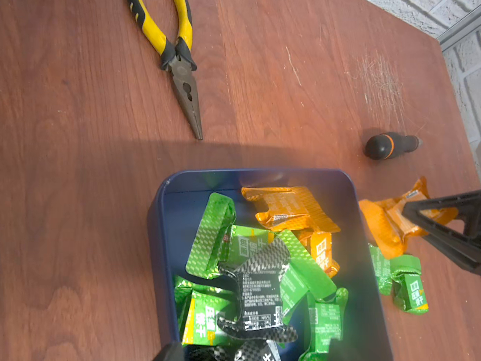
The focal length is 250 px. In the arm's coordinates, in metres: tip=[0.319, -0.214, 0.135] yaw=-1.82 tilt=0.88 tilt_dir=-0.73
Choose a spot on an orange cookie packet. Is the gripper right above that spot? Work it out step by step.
Orange cookie packet: pixel (289, 208)
Spot straight below the gripper: (195, 319)
Error right in the picture ≈ 0.083 m
Error up in the picture ≈ 0.087 m
Picture right, in the arm's axes = (cos(yaw), sin(yaw)) = (cos(-1.82), sin(-1.82)) = (-0.247, -0.969)
Picture up, in the arm's axes = (-sin(yaw), cos(yaw)) = (0.969, -0.247)
Move = error right × picture right + error up × picture up = 0.083 × (-0.247, -0.969) + 0.087 × (0.969, -0.247) = (0.064, -0.102) m
New position = tip + move = (0.319, -0.214) + (0.064, -0.102) = (0.383, -0.316) m
Length of the move = √(0.064² + (-0.102)²) = 0.120 m
Lined up (within 0.02 m)? 0.120 ≥ 0.02, so no
